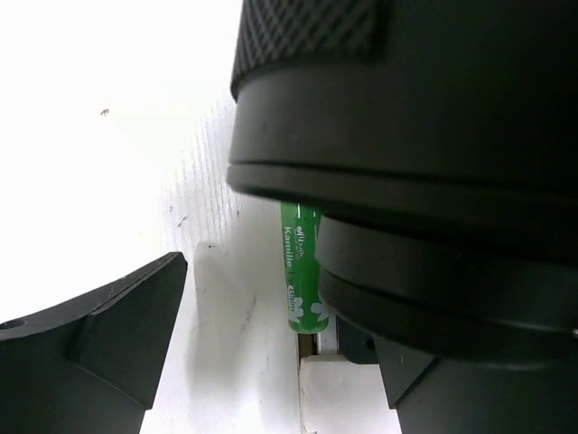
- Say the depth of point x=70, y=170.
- 166 mm.
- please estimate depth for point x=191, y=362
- 170 mm.
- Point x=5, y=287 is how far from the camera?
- 172 mm.
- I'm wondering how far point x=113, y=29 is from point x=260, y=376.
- 176 mm.
